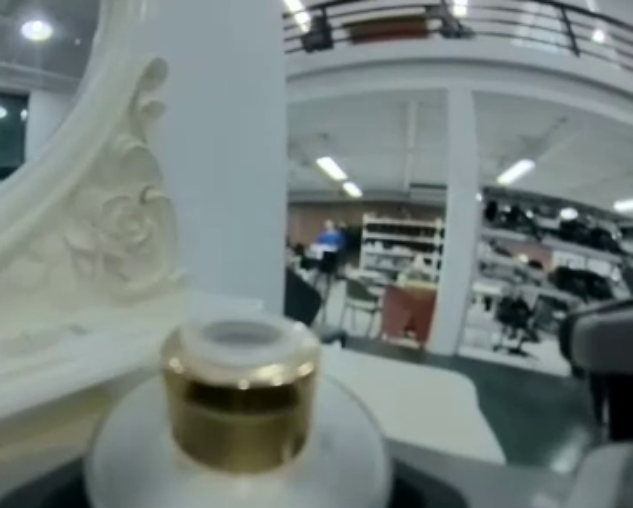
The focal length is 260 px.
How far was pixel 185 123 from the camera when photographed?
0.39 metres

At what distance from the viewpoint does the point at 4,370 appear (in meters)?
0.08

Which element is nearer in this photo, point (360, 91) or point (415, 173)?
point (360, 91)

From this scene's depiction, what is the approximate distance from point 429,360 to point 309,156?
3.39 metres

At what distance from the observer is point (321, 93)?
2668mm

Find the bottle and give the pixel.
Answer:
(239, 442)

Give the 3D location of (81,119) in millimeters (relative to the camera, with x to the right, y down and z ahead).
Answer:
(-216, -149, 186)

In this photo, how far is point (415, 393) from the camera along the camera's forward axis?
30.6 centimetres

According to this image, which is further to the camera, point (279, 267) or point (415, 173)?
point (415, 173)

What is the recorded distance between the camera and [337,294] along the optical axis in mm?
3883

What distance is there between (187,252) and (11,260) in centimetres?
28.4

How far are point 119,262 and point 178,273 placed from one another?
0.332ft

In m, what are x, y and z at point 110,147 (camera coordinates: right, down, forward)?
(-0.205, -0.125, 0.219)

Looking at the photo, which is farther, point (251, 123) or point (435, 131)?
point (435, 131)

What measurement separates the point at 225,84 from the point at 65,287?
50.8cm

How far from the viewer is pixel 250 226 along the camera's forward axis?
0.63 meters

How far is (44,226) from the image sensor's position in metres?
0.16

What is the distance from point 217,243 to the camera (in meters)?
0.49
